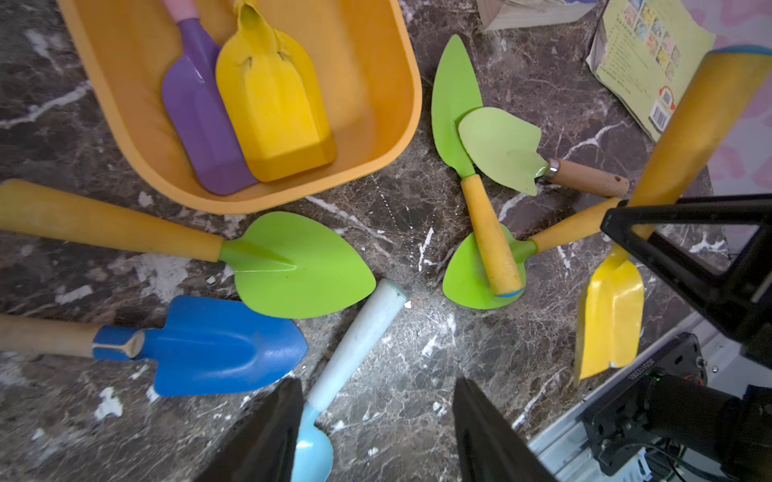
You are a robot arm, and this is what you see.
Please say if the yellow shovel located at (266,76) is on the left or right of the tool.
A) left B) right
A
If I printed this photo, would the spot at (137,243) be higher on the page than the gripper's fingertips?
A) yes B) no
A
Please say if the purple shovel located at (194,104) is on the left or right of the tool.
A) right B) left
B
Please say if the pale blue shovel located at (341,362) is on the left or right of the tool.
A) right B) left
B
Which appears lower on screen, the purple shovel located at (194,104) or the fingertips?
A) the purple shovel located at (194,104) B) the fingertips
B
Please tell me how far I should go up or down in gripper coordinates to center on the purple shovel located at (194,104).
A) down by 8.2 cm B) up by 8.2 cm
B
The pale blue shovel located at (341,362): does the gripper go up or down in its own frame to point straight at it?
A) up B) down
B
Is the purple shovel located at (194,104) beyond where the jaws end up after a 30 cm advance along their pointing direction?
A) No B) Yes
A
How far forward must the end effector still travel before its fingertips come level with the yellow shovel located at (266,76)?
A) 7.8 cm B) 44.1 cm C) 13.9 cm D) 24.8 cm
C
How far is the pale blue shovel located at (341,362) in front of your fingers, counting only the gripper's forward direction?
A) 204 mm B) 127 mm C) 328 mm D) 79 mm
D
